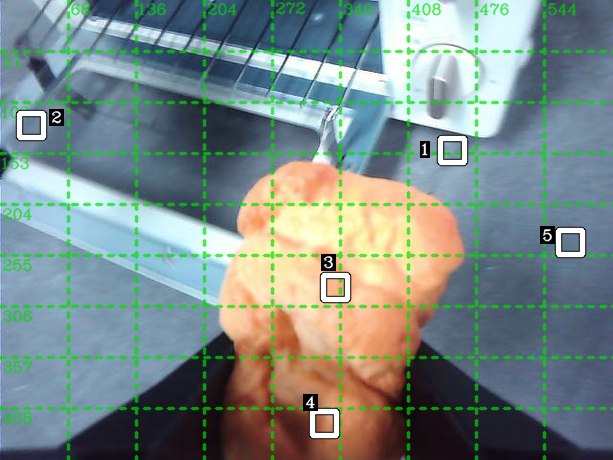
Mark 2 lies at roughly 39.6 centimeters from the camera.
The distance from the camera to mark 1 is 30.4 centimeters.
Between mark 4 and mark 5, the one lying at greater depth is mark 5.
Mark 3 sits 8.5 centimeters from the camera.
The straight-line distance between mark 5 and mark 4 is 24.0 centimeters.
